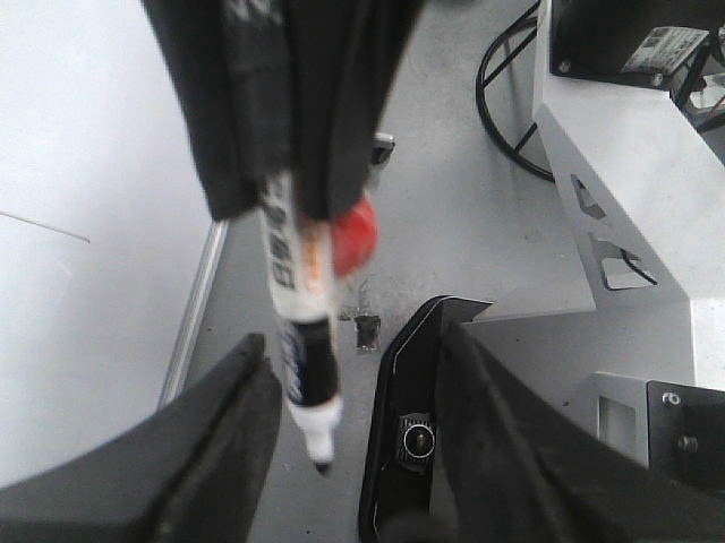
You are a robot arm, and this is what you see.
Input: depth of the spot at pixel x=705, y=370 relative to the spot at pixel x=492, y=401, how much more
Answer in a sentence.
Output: With the spot at pixel x=492, y=401 set to zero depth, the spot at pixel x=705, y=370 sits at 36.2 cm.
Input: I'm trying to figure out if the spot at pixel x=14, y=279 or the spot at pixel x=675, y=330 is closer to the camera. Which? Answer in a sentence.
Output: In this photo, of the spot at pixel x=14, y=279 and the spot at pixel x=675, y=330, the one closer to the camera is the spot at pixel x=14, y=279.
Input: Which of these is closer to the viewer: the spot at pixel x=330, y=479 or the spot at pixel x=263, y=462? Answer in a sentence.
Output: Between the spot at pixel x=263, y=462 and the spot at pixel x=330, y=479, the nearer to the camera turns out to be the spot at pixel x=263, y=462.
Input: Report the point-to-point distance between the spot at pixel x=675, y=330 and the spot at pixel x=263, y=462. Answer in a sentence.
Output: The direct distance between the spot at pixel x=675, y=330 and the spot at pixel x=263, y=462 works out to 46.4 cm.
